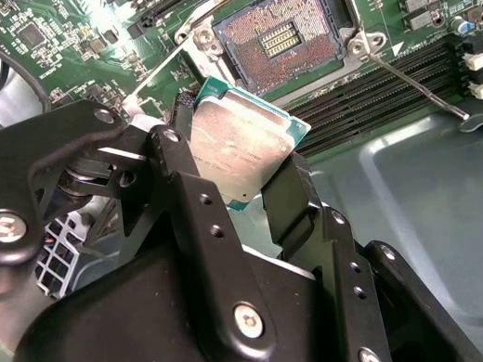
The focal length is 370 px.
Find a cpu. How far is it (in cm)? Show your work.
Position in the image: (241, 145)
Opposite edges: (192, 122), (276, 169)
Apparent span = √((276 − 192)² + (169 − 122)²) = 96 px
True span ≈ 4.0 cm
Depth = focal length × true span / apparent span = 370 × 4.0 / 96 = 15.4 cm
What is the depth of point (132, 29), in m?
0.20
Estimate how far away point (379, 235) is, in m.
0.19
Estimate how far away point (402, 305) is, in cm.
10.1
